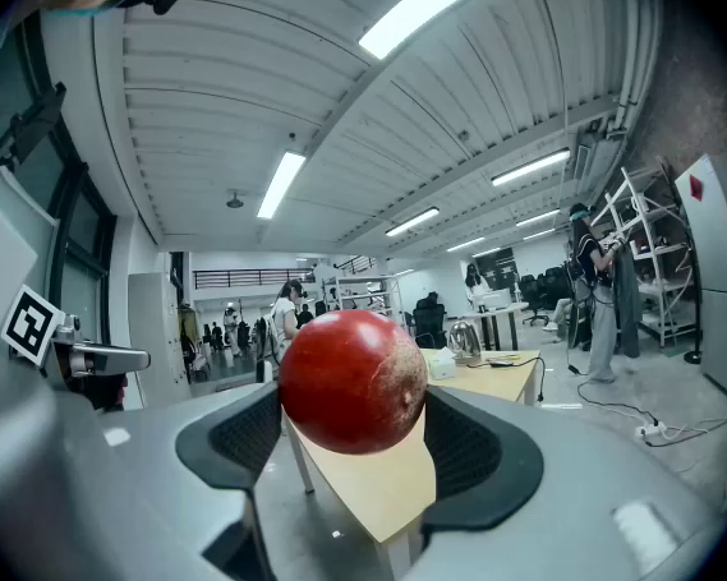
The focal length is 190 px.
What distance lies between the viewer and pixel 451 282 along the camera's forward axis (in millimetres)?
5426

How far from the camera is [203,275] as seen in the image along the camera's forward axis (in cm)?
489.4

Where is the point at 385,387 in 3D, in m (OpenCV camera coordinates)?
(0.009, 0.040, 0.074)

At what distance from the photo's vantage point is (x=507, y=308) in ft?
7.707

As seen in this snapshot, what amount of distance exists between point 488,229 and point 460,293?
1994 mm

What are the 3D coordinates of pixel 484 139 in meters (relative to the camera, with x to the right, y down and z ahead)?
(1.566, -1.921, 1.884)

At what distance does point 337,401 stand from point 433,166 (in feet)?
10.275

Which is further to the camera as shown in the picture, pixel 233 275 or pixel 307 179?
pixel 233 275

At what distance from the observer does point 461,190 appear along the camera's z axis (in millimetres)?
3159

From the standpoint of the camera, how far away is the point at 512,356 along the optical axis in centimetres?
74.1

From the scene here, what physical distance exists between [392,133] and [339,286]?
3.105m

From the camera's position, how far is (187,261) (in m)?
4.917

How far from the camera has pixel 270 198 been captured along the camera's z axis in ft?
6.352

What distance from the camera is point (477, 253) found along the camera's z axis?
5207 mm

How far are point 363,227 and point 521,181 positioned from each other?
11.032 ft

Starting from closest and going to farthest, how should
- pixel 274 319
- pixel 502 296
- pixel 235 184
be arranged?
pixel 274 319 → pixel 235 184 → pixel 502 296

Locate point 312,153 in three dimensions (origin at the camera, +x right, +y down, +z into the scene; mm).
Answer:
(-500, -1377, 1669)

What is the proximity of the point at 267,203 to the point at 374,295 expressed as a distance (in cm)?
316.0

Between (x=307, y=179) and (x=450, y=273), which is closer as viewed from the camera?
(x=307, y=179)

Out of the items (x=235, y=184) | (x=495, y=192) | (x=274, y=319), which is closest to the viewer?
(x=274, y=319)

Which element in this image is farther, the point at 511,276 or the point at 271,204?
the point at 511,276

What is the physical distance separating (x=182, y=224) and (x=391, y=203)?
3.593 metres

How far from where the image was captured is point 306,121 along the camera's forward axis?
142.6 cm
